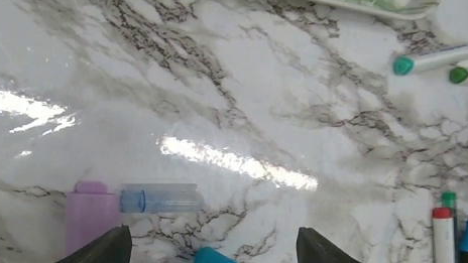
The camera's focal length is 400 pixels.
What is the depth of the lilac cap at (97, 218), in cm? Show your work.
Physical size ≈ 2.3 cm
Opposite edges: (67, 218), (118, 218)
Apparent size = 118 - 67 = 51 px
Distance = focal length × physical size / apparent size = 400 × 2.3 / 51 = 18.0 cm
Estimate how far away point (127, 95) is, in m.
0.201
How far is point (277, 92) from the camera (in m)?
0.239
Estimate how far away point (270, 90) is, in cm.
23.7
